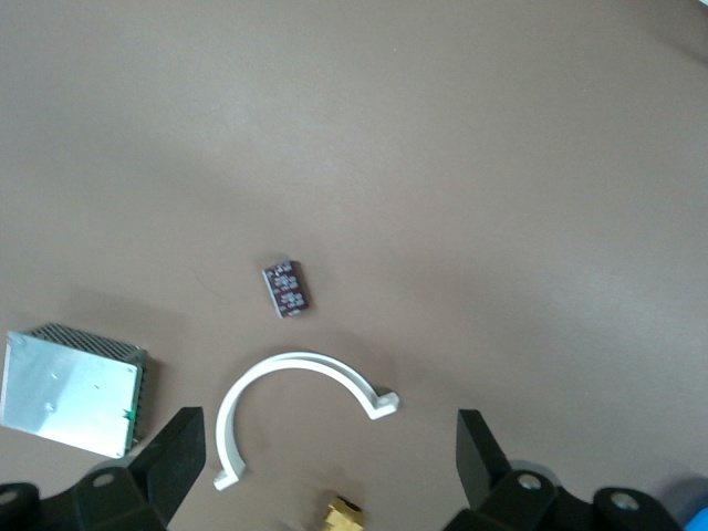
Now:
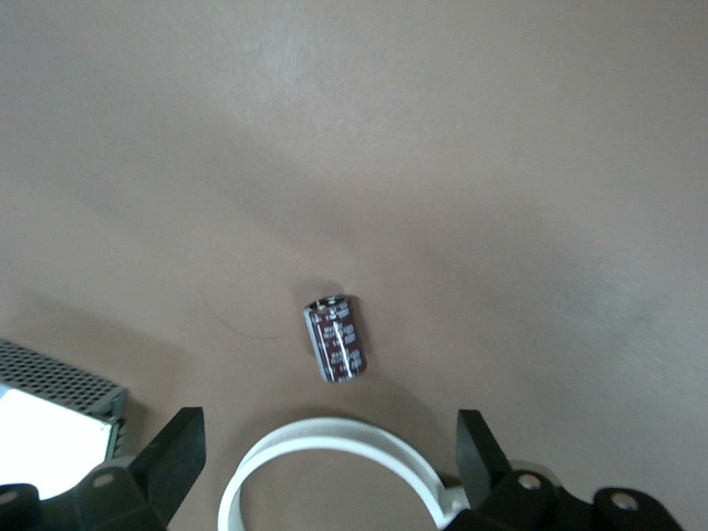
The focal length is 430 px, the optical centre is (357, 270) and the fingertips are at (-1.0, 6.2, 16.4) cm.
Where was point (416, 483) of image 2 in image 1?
[355, 391]
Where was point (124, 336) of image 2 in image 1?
[142, 310]
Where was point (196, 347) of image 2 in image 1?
[193, 312]
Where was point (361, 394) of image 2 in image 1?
[310, 330]
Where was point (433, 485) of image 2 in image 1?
[368, 393]
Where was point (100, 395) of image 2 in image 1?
[127, 352]
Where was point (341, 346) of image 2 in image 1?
[287, 291]
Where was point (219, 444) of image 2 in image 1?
[213, 382]
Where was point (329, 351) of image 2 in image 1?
[280, 294]
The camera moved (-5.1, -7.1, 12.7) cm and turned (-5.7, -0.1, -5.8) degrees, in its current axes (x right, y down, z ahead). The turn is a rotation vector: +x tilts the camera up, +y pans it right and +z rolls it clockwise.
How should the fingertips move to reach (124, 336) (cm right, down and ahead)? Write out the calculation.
Same point in image 1: (142, 310)
Lens distortion: small
Corrected for the turn = (142, 310) rotated by (5.7, 0.1, 5.8) degrees = (143, 245)
Disparity in y = 245 − 336 = -91 px
Pixels from centre = 245 − 270 = -25 px
Depth = (focal length × move down − pixels from centre × move ahead) / disparity = (430 × (-7.1) − (-25) × 12.7) / (-91) = (-3053 − (-317.5)) / (-91) = -2735.5 / (-91) = 30.1 cm
Right of the camera ≈ -16.5 cm
Down from the camera ≈ 4.7 cm
From the fingertips = (right, down, depth) − fingertips = (-16.5, 4.7, 30.1) − (-1.0, 6.2, 16.4) = (-15.5, -1.5, 13.7) cm
Between the fingers? no
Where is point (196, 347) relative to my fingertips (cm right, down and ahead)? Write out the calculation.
Same point in image 1: (193, 312)
Lens distortion: small
Corrected for the turn = (193, 312) rotated by (5.7, 0.1, 5.8) degrees = (193, 252)
Disparity in y = 252 − 347 = -95 px
Pixels from centre = 252 − 270 = -18 px
Depth = (focal length × move down − pixels from centre × move ahead) / disparity = (430 × (-7.1) − (-18) × 12.7) / (-95) = (-3053 − (-228.6)) / (-95) = -2824.4 / (-95) = 29.7 cm
Right of the camera = (x − centre x) × depth / focal length = (196 − 357) × 29.7 / 430 = -11.1 cm
Down from the camera = (y − centre y) × depth / focal length = (347 − 270) × 29.7 / 430 = 5.3 cm
From the fingertips = (right, down, depth) − fingertips = (-11.1, 5.3, 29.7) − (-1.0, 6.2, 16.4) = (-10.1, -0.9, 13.3) cm
Between the fingers? no
